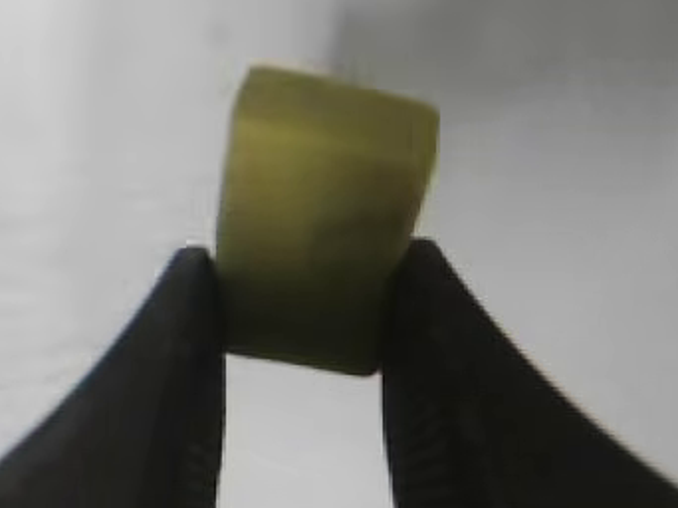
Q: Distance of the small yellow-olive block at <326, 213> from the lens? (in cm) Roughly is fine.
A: 11 centimeters.
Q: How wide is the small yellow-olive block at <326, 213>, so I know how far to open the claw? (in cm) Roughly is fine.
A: 2 centimeters.
